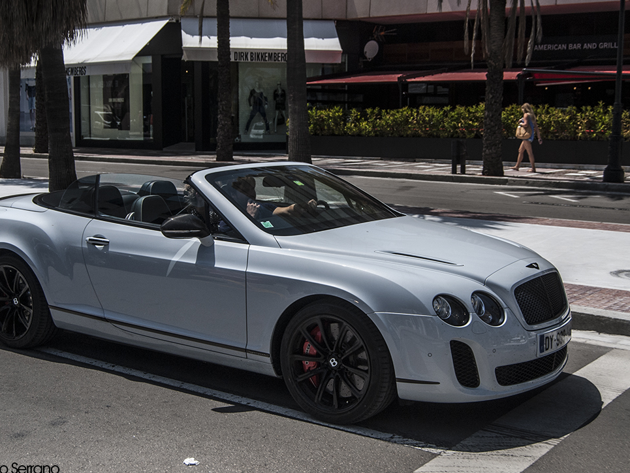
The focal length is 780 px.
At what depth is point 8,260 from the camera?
583 centimetres

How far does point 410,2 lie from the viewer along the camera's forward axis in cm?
3073

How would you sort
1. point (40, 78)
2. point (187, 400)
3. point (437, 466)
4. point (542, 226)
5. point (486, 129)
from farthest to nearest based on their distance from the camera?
point (40, 78)
point (486, 129)
point (542, 226)
point (187, 400)
point (437, 466)

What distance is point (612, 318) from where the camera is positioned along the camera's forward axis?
20.9 feet

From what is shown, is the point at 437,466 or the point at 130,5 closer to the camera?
the point at 437,466

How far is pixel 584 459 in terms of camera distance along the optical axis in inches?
158

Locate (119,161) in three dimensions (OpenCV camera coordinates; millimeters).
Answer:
(-7185, -2776, 28572)

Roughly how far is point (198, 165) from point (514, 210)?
13867mm

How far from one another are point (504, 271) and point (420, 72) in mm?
27430

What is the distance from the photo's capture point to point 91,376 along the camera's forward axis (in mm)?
5315

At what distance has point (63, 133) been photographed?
13.4 m

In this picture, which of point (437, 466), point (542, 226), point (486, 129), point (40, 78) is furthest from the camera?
point (40, 78)

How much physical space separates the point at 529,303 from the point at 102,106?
3533cm

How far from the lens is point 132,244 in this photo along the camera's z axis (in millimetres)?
5217

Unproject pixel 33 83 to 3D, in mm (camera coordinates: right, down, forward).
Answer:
(-14837, -8073, 40861)

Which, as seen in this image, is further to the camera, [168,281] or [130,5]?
[130,5]

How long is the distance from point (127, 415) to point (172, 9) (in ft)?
101

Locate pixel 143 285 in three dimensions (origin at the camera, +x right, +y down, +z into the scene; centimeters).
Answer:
(-112, 32, 511)

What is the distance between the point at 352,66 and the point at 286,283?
30.3 m

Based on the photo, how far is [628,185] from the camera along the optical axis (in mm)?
18841

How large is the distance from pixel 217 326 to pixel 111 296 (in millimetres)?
944

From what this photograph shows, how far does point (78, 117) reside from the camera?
124ft

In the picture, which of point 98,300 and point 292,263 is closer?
point 292,263
